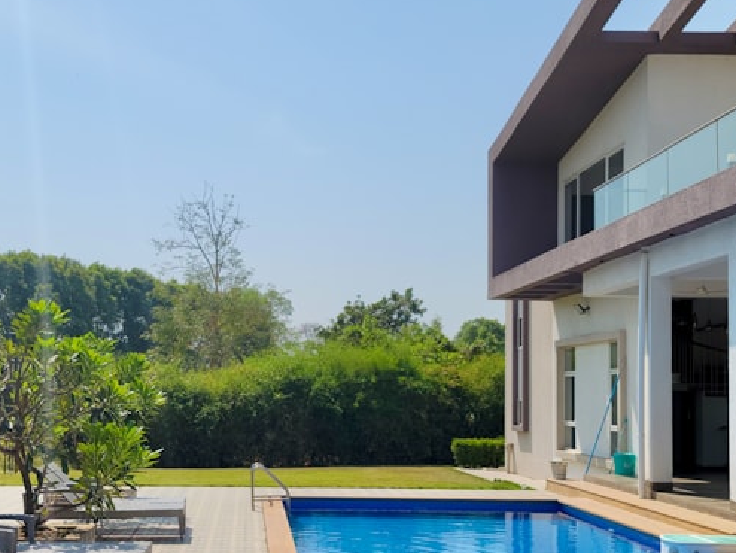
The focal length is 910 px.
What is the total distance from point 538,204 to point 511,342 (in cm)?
325

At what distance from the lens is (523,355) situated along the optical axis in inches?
838

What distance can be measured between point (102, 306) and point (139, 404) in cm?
4948

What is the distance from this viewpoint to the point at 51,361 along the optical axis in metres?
9.21

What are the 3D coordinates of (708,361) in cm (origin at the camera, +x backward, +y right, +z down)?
(-2031, 733, 189)

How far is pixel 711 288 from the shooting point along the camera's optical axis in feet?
51.5

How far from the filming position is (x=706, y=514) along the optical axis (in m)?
11.7

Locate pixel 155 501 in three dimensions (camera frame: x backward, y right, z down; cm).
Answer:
(-1127, -273, 289)

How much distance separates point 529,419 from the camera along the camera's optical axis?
20.8m

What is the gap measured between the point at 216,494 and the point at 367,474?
5112 millimetres

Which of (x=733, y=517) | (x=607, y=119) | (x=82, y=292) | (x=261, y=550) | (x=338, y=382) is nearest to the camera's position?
(x=261, y=550)

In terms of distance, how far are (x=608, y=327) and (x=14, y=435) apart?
11.8 meters

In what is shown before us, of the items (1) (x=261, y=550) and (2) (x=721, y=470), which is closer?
(1) (x=261, y=550)

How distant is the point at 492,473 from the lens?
21.0 meters

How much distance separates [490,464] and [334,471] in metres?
4.91

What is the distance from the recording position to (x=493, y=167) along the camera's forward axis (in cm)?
2108

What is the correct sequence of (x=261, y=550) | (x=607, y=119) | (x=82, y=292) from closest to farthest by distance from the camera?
(x=261, y=550) < (x=607, y=119) < (x=82, y=292)

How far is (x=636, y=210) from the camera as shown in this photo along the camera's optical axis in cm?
1390

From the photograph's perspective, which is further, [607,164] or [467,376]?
[467,376]

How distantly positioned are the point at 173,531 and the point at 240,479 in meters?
8.15

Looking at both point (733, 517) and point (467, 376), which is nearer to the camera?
point (733, 517)

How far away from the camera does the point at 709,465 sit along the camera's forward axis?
20.1 metres

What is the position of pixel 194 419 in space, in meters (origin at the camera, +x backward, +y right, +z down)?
(-22.65, -4.44, 3.66)
